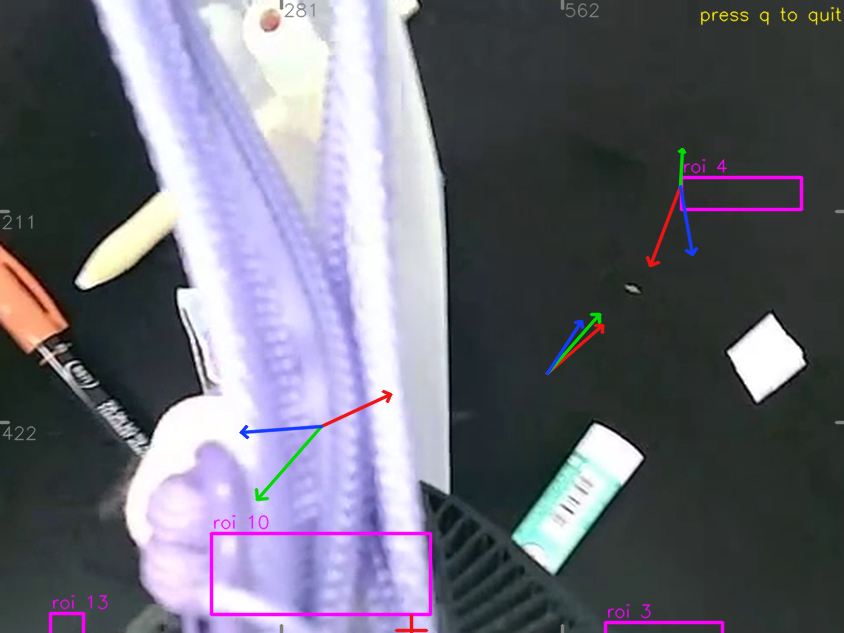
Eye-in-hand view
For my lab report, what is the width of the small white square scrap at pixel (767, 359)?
2.4 cm.
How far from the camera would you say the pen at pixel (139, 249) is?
26.3 cm.
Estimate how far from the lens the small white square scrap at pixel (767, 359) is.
29.0 cm.
